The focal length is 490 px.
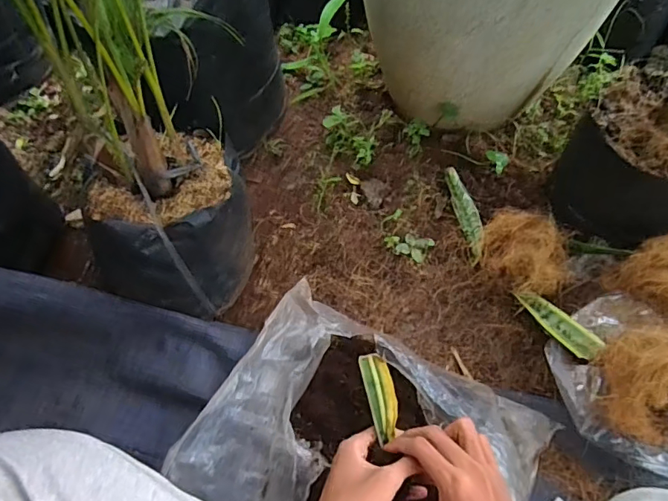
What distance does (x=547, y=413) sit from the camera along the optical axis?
0.616 meters

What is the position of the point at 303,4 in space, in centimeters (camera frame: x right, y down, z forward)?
(-6.0, -49.1, 97.2)

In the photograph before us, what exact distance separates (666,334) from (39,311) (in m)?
0.709

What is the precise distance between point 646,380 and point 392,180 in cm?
43.0

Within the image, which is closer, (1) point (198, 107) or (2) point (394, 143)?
(1) point (198, 107)

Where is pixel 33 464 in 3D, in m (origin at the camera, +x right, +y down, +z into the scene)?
(-0.239, 0.170, 0.387)

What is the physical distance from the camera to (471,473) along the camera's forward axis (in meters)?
0.422

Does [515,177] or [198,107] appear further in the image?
[515,177]

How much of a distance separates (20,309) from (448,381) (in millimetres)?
509

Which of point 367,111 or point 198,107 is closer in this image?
point 198,107

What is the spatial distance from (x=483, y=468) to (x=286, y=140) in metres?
0.596

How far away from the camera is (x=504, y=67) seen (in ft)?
2.147

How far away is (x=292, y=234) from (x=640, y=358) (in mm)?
461

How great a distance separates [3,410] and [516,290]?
649mm

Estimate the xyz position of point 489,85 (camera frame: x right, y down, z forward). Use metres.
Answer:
(0.221, -0.234, 0.691)

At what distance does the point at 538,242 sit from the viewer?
64.3cm

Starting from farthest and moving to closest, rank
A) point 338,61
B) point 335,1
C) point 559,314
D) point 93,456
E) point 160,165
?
1. point 338,61
2. point 335,1
3. point 559,314
4. point 160,165
5. point 93,456

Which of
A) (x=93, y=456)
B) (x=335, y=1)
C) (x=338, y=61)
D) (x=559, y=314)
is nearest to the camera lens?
(x=93, y=456)

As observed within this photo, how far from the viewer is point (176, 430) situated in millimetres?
565

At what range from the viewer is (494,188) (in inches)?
29.84

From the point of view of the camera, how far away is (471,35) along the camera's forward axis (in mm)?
602

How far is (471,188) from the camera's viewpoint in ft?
2.498

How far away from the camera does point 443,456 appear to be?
0.443m
